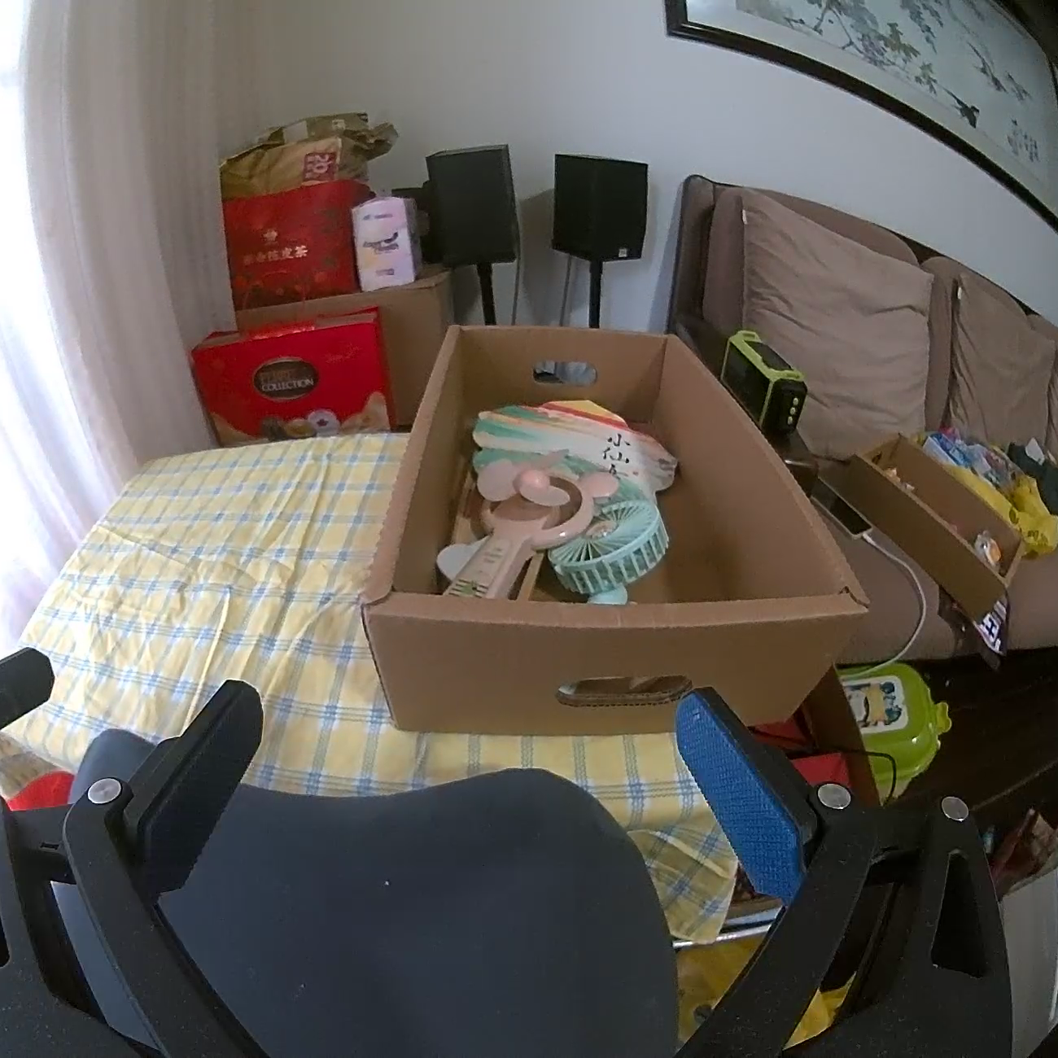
To describe the fan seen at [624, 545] compared to the cardboard box seen at [750, 604] in real life, which word is inaccurate, smaller or bigger?
Bigger.
Relative to the cardboard box seen at [750, 604], is steering to the left a move away from or toward it?
Away from.
When sorting by increasing size, is it an error if the cardboard box seen at [750, 604] comes earlier than the fan?
Yes.
